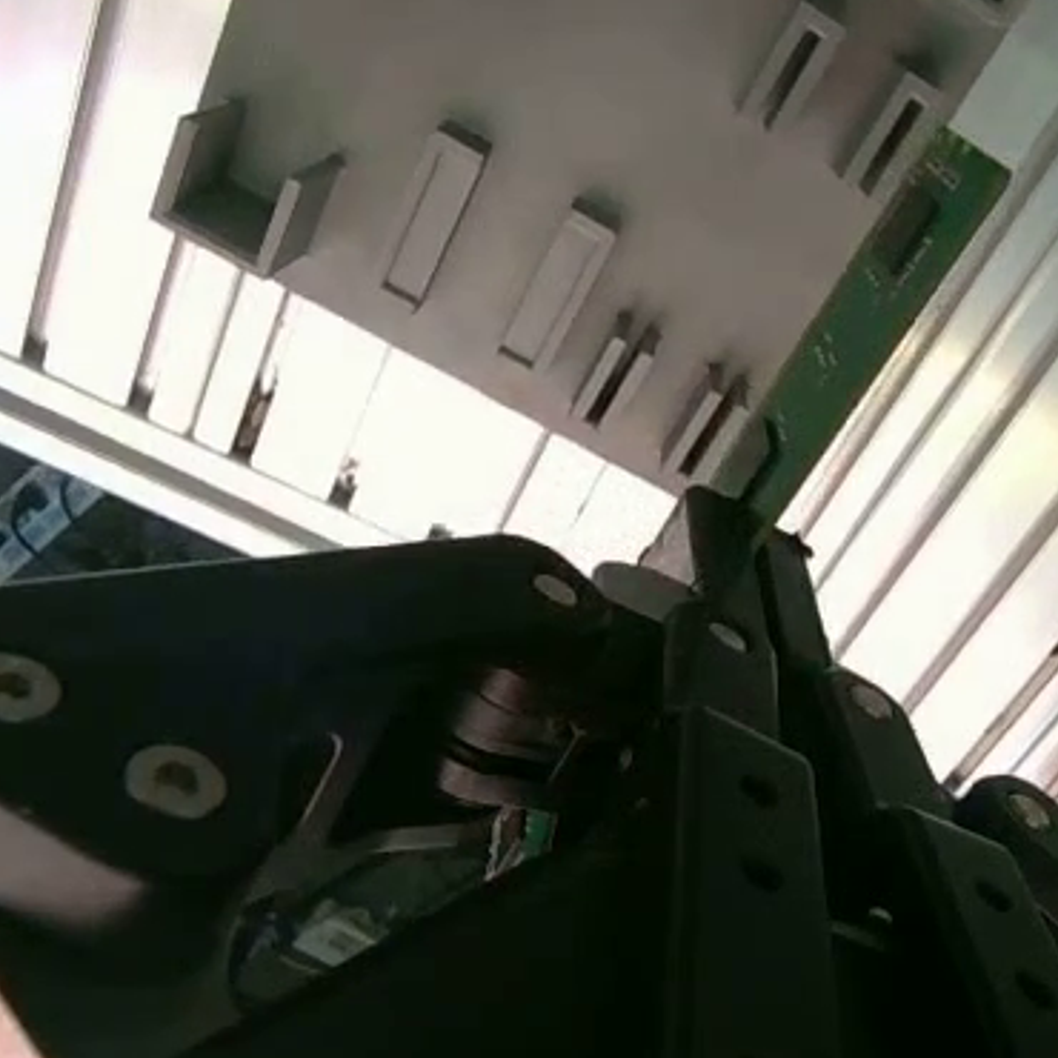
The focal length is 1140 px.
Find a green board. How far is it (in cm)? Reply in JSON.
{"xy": [953, 187], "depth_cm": 15.4}
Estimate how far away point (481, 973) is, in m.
0.07
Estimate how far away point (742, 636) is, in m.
0.13
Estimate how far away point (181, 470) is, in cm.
42.7
